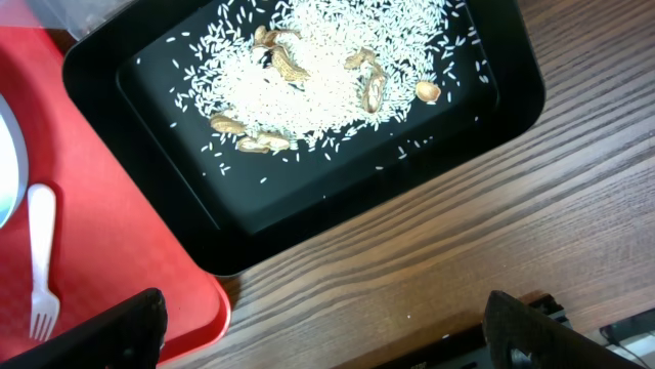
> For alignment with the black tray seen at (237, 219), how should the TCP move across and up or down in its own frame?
left 7.4 cm, down 7.4 cm
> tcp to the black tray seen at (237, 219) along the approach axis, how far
17.1 cm
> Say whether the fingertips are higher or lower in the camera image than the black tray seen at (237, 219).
lower
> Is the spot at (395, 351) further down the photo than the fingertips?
yes
